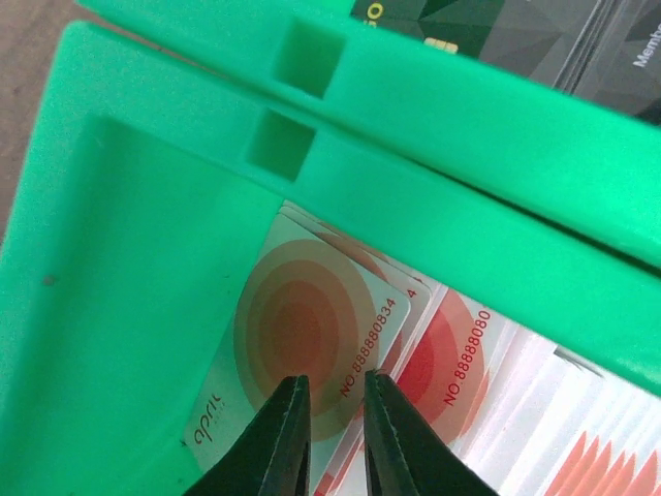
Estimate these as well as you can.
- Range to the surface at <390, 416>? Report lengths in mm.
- Around 71 millimeters
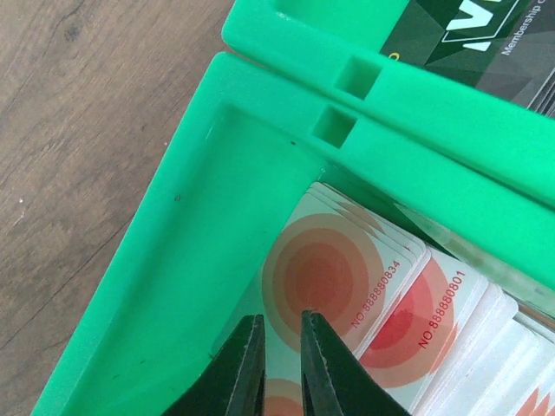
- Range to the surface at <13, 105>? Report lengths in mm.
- Around 245 millimeters
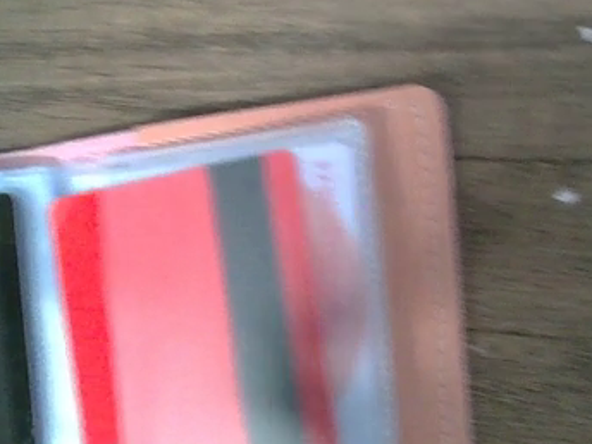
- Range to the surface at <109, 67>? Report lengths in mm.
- Around 142 millimeters
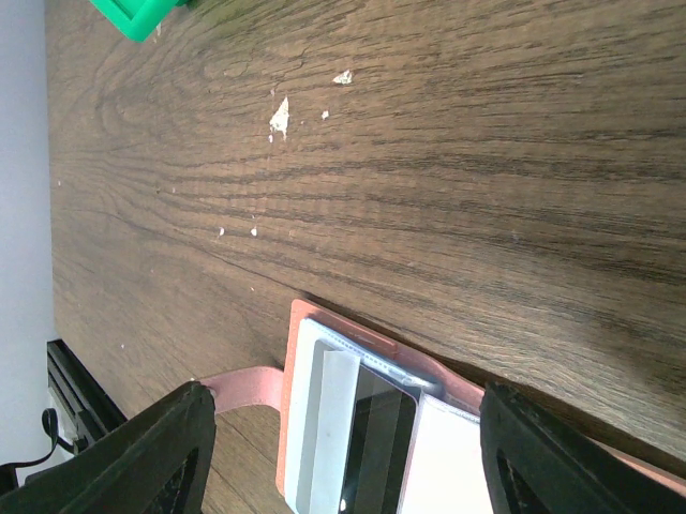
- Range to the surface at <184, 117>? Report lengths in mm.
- Around 266 millimeters
